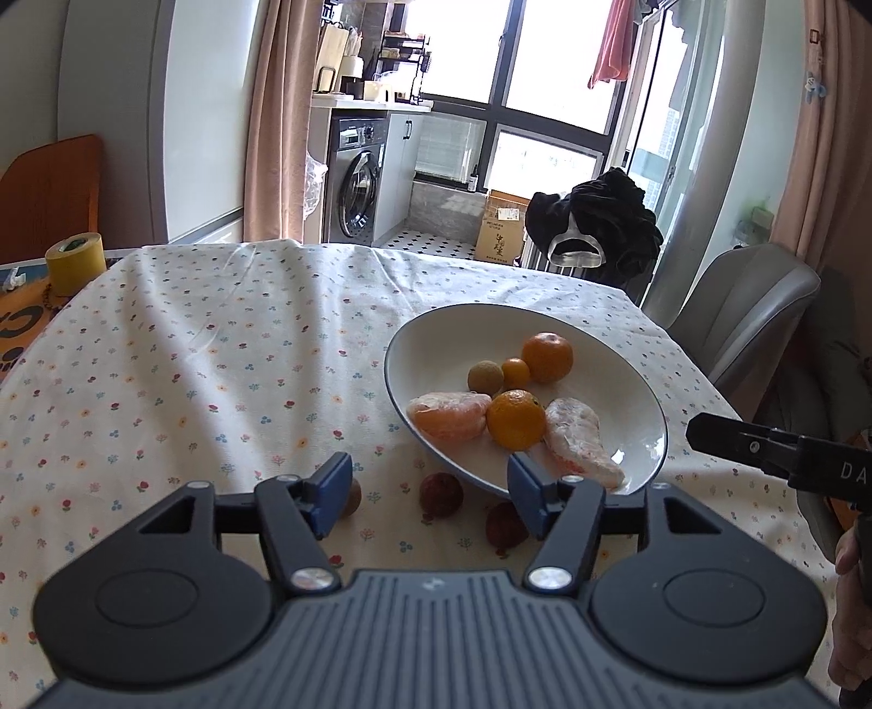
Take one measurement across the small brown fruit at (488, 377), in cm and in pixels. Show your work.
Real size ≈ 2.7 cm
Endpoints: (468, 373), (504, 381)
Size in pixels = √((504 - 468)² + (381 - 373)²) = 37 px
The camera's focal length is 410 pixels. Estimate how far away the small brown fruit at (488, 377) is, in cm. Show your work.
Depth = focal length × real size / size in pixels = 410 × 2.7 / 37 = 29.9 cm
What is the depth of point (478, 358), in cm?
32.3
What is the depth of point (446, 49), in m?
2.15
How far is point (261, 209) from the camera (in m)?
1.08
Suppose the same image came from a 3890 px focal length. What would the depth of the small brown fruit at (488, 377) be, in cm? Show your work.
Depth = focal length × real size / size in pixels = 3890 × 2.7 / 37 = 283.9 cm
